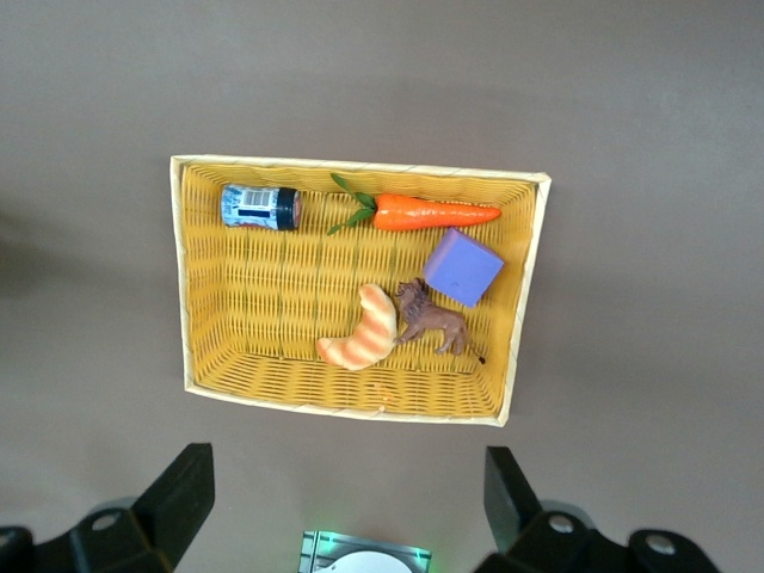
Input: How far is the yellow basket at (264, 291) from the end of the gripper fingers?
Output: 17.2in
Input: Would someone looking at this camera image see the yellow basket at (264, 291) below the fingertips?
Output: no
